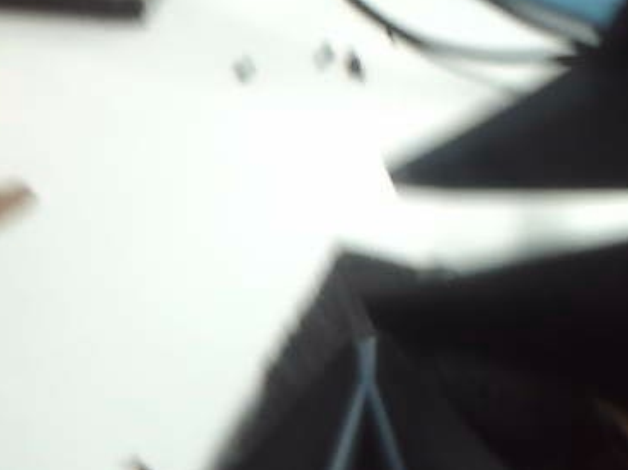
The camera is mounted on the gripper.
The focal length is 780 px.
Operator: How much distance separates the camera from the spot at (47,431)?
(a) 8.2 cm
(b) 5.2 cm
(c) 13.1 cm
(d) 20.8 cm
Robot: d
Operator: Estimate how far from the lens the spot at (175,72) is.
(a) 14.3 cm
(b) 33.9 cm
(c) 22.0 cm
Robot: b
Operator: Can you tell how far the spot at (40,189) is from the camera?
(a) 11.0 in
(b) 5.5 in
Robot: a
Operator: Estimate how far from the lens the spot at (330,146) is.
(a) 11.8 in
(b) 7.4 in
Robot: a
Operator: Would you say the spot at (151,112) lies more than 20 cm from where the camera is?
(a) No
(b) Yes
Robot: b
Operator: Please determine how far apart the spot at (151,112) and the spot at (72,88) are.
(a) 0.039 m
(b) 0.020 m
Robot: a
